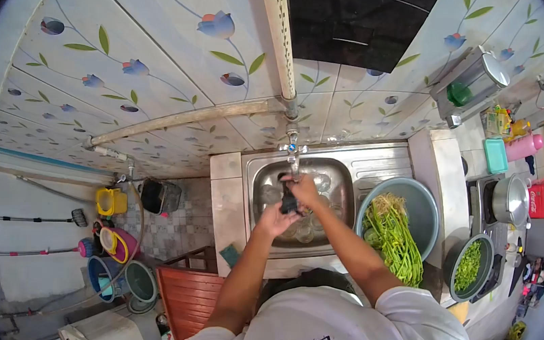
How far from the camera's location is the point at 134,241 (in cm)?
139.1

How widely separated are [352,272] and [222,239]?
524mm

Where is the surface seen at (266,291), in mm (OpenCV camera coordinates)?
(-19, 400, 605)

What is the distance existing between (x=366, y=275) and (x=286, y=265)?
416 millimetres

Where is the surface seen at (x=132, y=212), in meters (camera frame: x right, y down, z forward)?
(-1.319, 0.393, 1.616)

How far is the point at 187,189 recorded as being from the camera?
158.0 centimetres

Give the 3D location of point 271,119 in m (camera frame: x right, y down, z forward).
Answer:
(-0.001, -0.129, 0.527)

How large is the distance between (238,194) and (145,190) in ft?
3.626

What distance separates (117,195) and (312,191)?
5.907 feet

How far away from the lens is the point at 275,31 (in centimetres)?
19.6

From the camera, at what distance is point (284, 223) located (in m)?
0.575

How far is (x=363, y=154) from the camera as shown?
730mm

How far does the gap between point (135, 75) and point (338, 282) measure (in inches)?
27.06

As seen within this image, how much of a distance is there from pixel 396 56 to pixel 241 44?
0.688 feet

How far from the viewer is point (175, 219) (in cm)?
151.4

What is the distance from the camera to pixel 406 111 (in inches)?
18.21

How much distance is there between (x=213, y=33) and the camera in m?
0.213

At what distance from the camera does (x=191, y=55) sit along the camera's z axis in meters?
0.249
